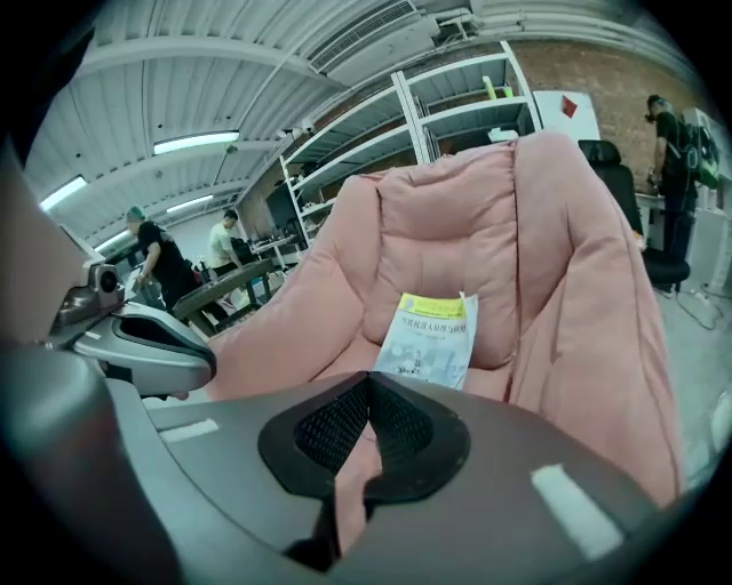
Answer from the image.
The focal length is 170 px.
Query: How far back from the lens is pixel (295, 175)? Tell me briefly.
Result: 2257 mm.
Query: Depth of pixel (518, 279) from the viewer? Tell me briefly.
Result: 268 mm.
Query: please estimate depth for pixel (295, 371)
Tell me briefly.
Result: Looks like 310 mm.
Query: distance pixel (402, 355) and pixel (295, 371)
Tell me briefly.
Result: That's roughly 218 mm.
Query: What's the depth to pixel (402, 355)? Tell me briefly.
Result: I'd say 346 mm.
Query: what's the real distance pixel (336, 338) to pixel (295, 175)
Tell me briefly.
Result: It comes to 2825 mm.
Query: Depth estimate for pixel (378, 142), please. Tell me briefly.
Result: Its depth is about 1399 mm.
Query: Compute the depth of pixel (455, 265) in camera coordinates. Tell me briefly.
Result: Roughly 362 mm from the viewpoint.
